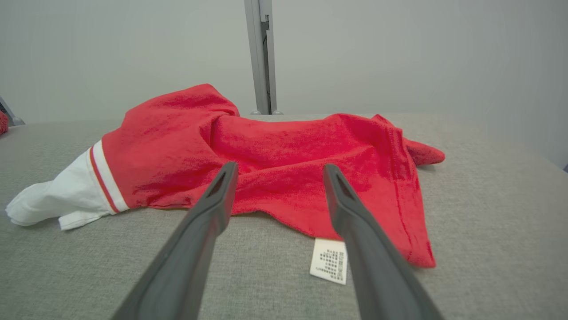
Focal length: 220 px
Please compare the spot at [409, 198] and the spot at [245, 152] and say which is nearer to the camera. spot at [409, 198]
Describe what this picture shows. A crumpled red cloth item with a white end and a printed white tag lies on a grey surface, with two dark gripper fingers in front of it.
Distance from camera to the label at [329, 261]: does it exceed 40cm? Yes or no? no
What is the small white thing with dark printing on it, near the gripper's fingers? A fabric tag
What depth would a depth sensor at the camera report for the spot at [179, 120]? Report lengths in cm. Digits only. 23.7
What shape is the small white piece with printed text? Roughly rectangular
